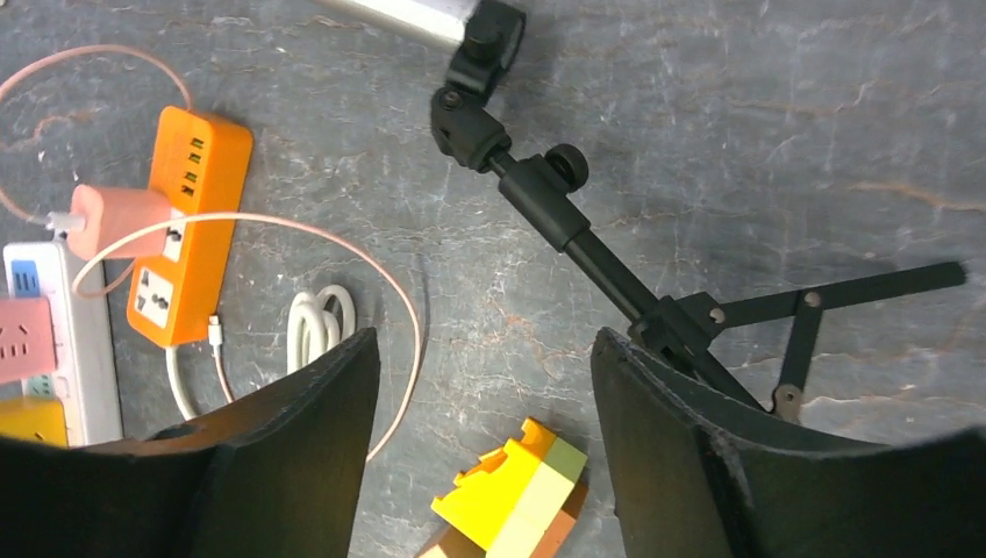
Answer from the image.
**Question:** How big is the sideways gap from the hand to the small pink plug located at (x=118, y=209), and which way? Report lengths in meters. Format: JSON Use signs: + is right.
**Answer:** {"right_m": -0.219}

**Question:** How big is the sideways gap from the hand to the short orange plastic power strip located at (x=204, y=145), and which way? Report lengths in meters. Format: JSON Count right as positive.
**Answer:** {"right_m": -0.176}

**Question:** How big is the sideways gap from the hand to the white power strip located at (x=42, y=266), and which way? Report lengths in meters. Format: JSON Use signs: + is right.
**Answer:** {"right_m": -0.346}

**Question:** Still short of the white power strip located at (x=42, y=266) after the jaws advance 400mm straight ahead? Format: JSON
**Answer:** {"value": false}

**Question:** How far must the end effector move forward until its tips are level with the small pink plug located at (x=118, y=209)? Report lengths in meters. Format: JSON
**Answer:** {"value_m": 0.137}

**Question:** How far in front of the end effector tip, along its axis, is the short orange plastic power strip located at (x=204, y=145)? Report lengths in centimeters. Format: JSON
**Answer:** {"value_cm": 17.8}

